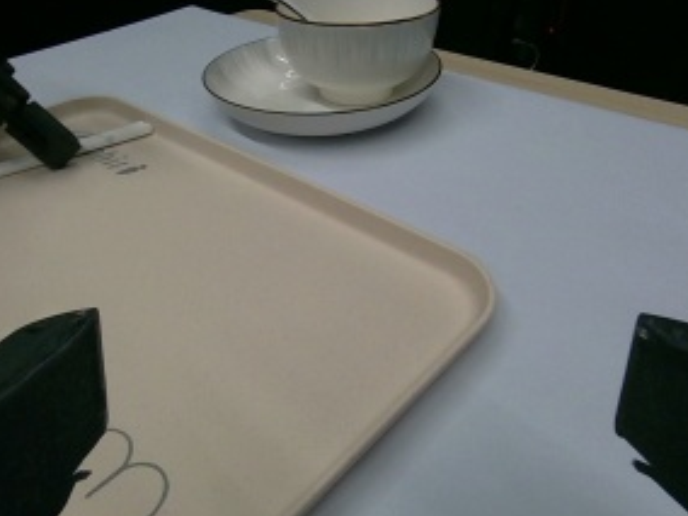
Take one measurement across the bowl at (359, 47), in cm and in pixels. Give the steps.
Actual size ≈ 9.9 cm
Edge pixels: (284, 50), (430, 50)
Size in the image = 430 - 284 = 146 px
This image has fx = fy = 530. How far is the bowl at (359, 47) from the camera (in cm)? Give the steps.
Depth = focal length * actual size / size in the image = 530 * 9.9 / 146 = 35.9 cm
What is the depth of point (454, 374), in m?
0.213
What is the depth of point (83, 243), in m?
0.293
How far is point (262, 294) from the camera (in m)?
0.252
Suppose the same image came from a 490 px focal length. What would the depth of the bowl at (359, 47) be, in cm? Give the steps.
Depth = focal length * actual size / size in the image = 490 * 9.9 / 146 = 33.2 cm
